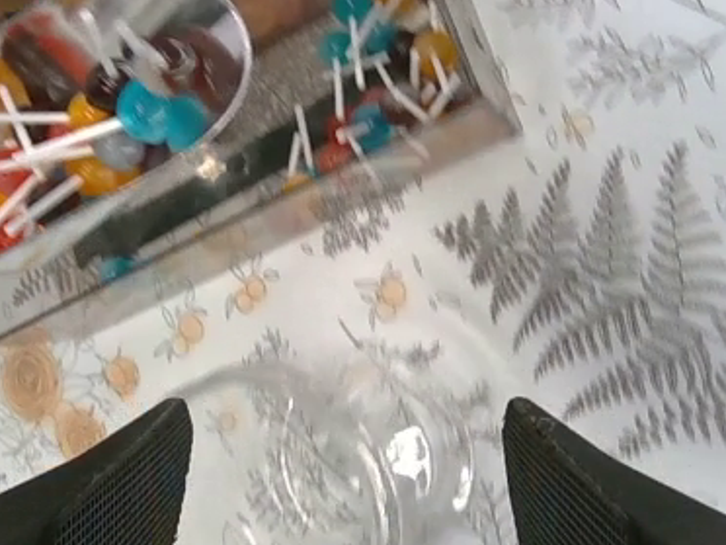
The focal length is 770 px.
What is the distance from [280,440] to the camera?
312 millimetres

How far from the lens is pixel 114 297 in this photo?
1.110ft

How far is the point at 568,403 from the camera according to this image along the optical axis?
26.8 cm

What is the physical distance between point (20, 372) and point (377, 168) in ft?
0.69

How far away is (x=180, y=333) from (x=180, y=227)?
0.150 feet

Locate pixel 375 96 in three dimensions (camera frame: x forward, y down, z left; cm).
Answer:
(28.4, -6.4, -0.5)

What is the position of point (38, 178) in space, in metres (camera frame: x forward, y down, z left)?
(0.212, -0.026, 0.090)

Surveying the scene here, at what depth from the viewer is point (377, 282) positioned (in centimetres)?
29.8

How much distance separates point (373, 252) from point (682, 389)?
4.76 inches

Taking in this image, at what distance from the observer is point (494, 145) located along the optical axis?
11.09 inches

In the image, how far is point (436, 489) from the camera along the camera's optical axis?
286mm

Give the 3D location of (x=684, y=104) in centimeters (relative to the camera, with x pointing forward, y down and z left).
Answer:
(25.7, -5.5, -10.6)

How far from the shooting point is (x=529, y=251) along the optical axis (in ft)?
0.90

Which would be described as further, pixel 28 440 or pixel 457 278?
pixel 28 440

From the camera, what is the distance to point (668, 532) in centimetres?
8.2

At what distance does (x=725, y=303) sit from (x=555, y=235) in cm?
6.0

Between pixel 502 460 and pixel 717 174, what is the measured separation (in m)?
0.12

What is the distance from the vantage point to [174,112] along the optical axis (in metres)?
0.19

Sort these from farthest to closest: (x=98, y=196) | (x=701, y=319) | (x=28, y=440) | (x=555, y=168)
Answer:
1. (x=28, y=440)
2. (x=555, y=168)
3. (x=701, y=319)
4. (x=98, y=196)

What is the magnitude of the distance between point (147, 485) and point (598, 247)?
0.632 ft

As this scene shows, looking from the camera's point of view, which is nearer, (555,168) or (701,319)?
(701,319)

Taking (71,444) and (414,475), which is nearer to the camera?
(414,475)

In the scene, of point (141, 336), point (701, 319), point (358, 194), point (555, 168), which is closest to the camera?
point (701, 319)
